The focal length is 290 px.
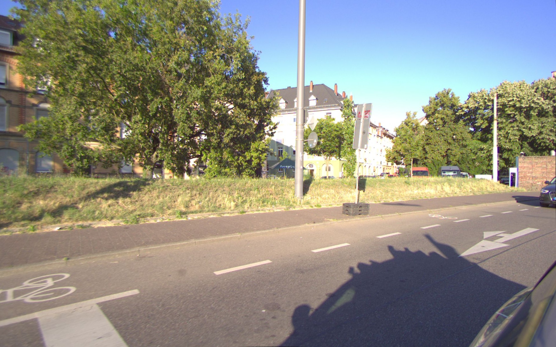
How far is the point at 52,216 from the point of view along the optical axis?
642 cm

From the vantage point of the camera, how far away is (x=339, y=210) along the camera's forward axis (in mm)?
9618

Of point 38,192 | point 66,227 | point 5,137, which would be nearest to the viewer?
point 66,227

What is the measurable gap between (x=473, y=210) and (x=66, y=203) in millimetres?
13424

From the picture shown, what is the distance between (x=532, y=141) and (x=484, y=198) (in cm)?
3613

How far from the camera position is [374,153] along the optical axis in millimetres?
74501

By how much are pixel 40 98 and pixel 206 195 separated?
83.4ft

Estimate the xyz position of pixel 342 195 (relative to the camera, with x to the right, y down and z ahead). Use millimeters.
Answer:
(2967, 1060, 12464)

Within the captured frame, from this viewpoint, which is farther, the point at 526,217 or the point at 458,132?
the point at 458,132

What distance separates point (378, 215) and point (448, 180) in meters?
14.8

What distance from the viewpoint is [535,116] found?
39338mm

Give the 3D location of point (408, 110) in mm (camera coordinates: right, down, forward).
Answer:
(25216, -10706, 53911)

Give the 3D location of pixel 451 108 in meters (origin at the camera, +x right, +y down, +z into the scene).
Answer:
(28.49, -9.50, 46.16)

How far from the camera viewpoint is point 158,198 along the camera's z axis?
27.9 feet

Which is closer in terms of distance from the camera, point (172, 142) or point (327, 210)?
point (327, 210)

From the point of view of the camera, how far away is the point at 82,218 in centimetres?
665

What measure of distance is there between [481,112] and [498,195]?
119 feet

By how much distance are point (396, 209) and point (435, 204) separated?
280 cm

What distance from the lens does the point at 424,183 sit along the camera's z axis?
1815 centimetres

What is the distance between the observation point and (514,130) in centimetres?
3970

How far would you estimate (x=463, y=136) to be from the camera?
4731 centimetres

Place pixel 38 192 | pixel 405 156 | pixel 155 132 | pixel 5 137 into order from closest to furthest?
pixel 38 192 → pixel 155 132 → pixel 5 137 → pixel 405 156

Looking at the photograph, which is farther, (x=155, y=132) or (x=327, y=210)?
(x=155, y=132)
